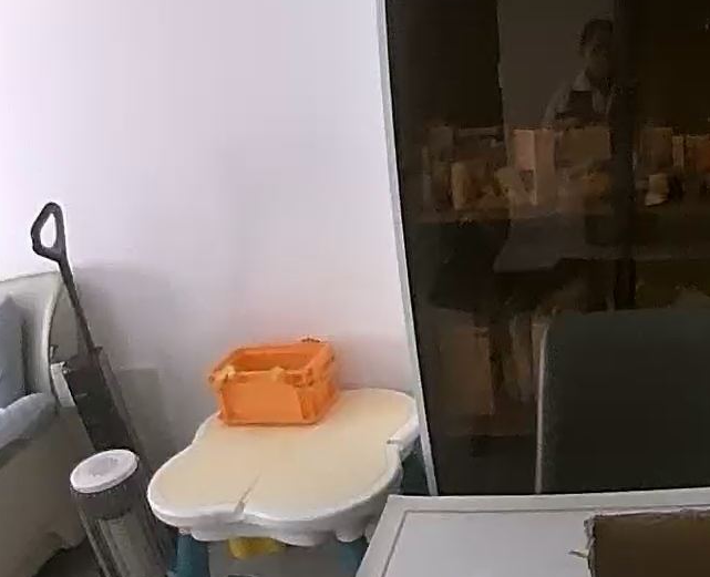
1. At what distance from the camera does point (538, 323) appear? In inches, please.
53.6 in.
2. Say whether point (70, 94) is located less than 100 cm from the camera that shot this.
Nope.
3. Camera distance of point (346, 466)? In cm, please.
141.9 cm.
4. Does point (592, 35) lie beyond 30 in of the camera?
Yep.
